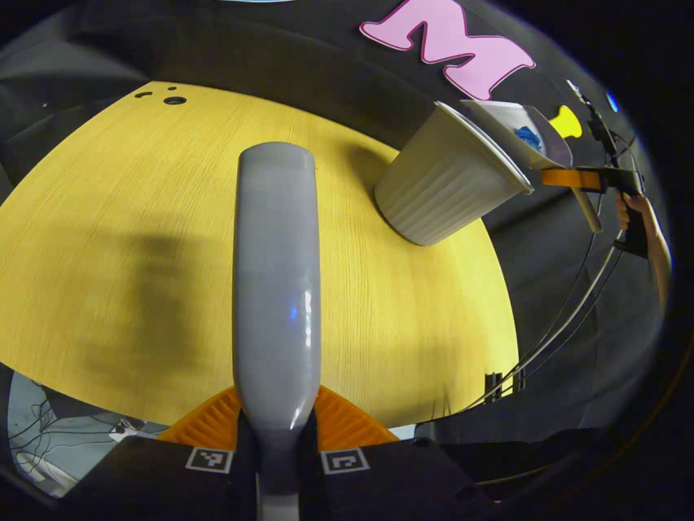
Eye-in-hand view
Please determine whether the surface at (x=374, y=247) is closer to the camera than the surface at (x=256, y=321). no
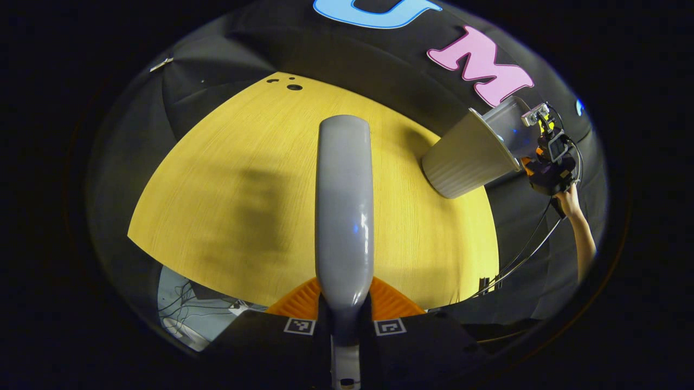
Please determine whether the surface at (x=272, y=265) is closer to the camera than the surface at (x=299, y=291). no
